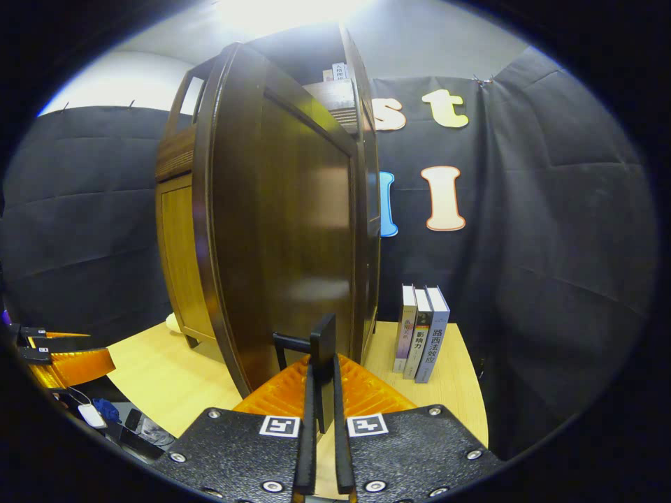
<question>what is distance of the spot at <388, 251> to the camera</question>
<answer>approx. 35.4in</answer>
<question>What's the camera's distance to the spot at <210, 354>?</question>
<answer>approx. 22.1in</answer>
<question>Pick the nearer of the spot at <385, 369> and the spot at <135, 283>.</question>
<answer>the spot at <385, 369></answer>
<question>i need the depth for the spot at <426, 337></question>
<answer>approx. 17.0in</answer>
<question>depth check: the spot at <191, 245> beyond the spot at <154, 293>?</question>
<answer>no</answer>
